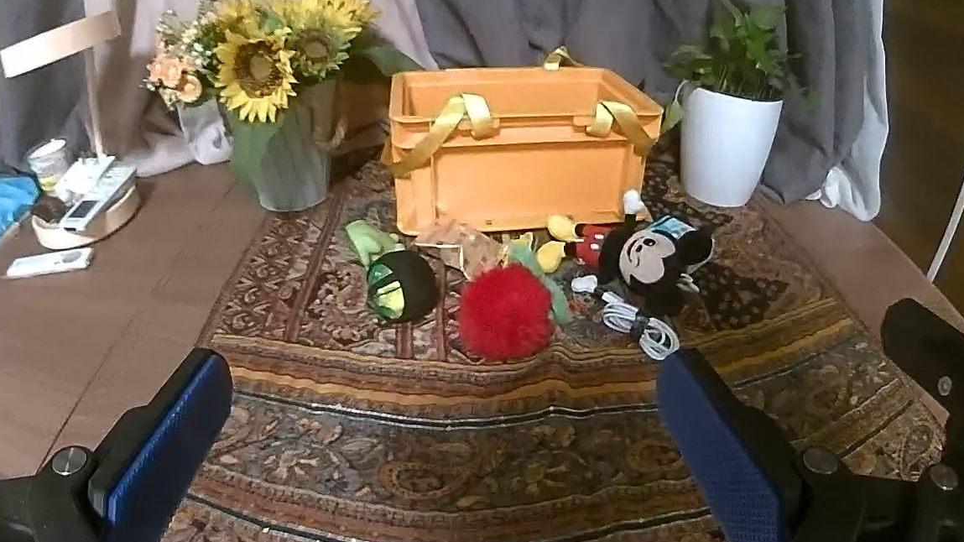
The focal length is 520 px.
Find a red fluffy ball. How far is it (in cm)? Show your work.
Location: (502, 307)
Edge pixels: (502, 266), (507, 358)
Span in the image = √((507 − 502)² + (358 − 266)²) = 92 px
Physical span ≈ 7.4 cm
Depth = focal length × physical span ÷ span in the image = 520 × 7.4 ÷ 92 = 41.8 cm
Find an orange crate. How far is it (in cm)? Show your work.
Location: (559, 152)
Edge pixels: (391, 153), (649, 143)
Span in the image = √((649 − 391)² + (153 − 143)²) = 258 px
Physical span ≈ 27.7 cm
Depth = focal length × physical span ÷ span in the image = 520 × 27.7 ÷ 258 = 55.8 cm
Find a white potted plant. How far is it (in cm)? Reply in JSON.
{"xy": [736, 75], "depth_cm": 55.0}
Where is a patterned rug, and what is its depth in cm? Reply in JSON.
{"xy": [387, 481], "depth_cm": 31.1}
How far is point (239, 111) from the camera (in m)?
0.504
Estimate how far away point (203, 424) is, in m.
0.090
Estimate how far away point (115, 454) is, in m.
0.066
